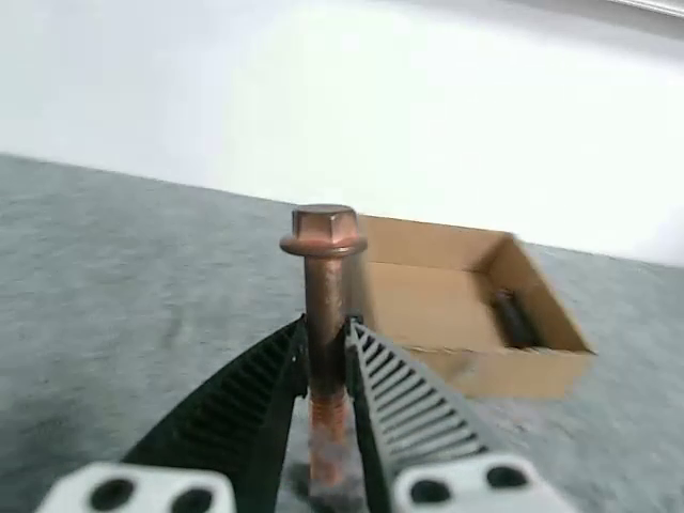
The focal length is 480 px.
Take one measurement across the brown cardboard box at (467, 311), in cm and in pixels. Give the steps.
True size ≈ 15.5 cm
Edge pixels: (355, 298), (572, 324)
Size in the image = √((572 - 355)² + (324 - 298)²) = 219 px
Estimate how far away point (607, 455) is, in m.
0.31
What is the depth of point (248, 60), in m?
0.43
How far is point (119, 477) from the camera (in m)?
0.08
